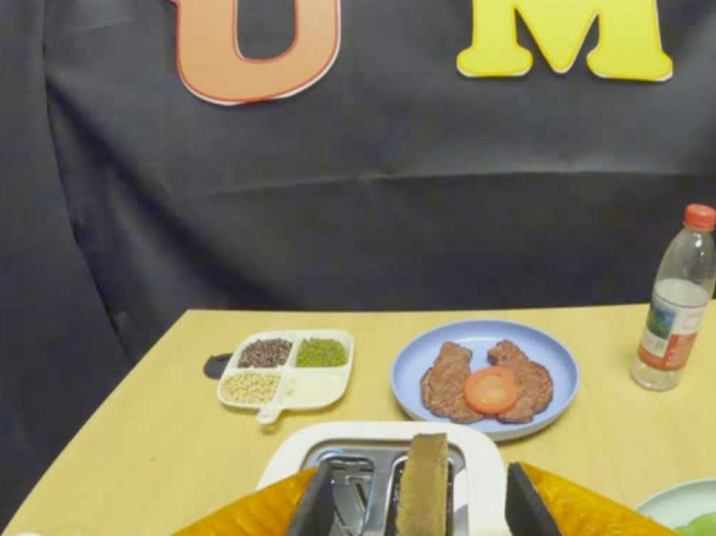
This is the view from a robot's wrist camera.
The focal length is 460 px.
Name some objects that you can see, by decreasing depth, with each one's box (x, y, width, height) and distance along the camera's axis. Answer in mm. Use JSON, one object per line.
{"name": "blue plate", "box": [391, 319, 189, 123], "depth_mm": 538}
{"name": "white divided tray", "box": [217, 329, 137, 96], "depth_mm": 500}
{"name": "brown steak", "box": [421, 342, 62, 82], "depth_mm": 495}
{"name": "brown steak", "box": [488, 340, 65, 83], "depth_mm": 480}
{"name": "tomato slice", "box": [464, 366, 55, 49], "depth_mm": 469}

